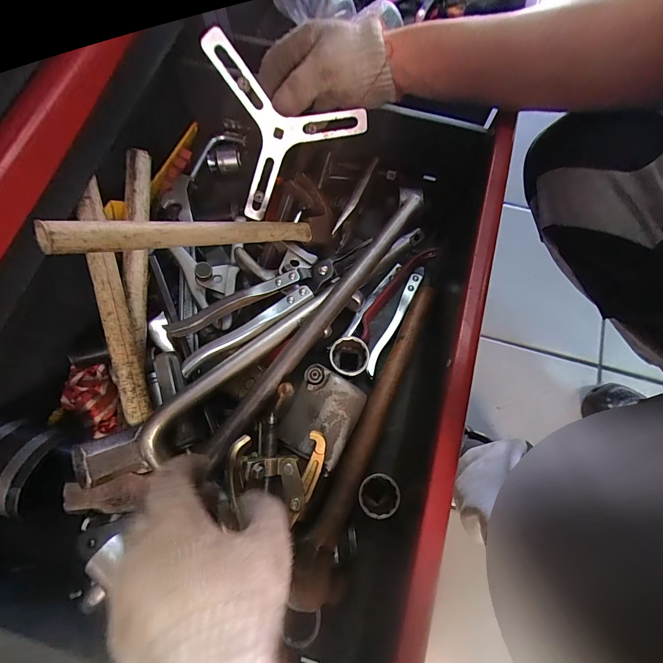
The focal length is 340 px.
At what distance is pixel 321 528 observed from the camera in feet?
1.019

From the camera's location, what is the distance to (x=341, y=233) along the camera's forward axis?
1.447ft

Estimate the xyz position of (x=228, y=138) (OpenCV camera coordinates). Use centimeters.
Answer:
(-15.0, -28.1, 49.0)

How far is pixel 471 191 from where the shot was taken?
460 mm

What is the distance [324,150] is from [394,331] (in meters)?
0.277

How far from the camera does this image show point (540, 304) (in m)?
0.615

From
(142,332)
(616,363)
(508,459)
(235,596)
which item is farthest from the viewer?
(616,363)

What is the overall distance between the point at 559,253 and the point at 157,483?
1.512 ft

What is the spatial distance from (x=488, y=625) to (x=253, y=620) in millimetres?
490

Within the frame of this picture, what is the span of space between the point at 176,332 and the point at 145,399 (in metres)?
0.073

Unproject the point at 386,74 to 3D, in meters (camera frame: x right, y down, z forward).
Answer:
(0.054, -0.255, 0.334)

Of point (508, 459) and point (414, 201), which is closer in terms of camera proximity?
point (508, 459)

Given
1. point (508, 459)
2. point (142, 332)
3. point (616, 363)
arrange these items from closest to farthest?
1. point (508, 459)
2. point (142, 332)
3. point (616, 363)

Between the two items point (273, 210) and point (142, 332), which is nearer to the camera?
point (142, 332)

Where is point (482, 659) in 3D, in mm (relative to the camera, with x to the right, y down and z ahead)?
(215, 466, 479)

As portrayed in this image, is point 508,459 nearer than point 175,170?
Yes

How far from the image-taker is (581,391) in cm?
61.4

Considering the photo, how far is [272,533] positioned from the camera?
0.216 meters

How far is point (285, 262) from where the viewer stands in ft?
1.261

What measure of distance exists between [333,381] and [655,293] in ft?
1.062

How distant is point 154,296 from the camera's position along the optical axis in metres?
0.412

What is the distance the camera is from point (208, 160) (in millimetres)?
460

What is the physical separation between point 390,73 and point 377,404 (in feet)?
1.096
